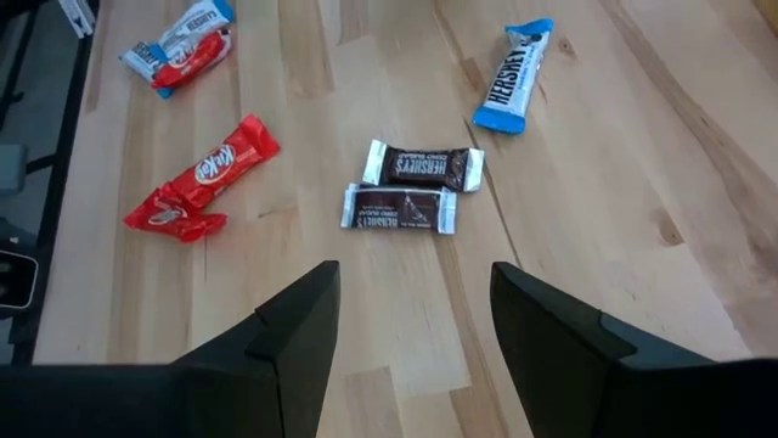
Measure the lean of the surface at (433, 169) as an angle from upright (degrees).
88

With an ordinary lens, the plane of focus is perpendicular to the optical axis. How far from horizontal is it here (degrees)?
27

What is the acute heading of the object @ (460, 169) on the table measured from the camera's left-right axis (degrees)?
13

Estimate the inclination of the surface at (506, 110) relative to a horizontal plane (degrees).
14

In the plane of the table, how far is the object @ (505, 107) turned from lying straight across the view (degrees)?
67

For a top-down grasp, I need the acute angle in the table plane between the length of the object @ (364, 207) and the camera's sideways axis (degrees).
10

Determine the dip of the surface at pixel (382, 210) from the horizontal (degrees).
10

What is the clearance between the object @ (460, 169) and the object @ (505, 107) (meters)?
0.016

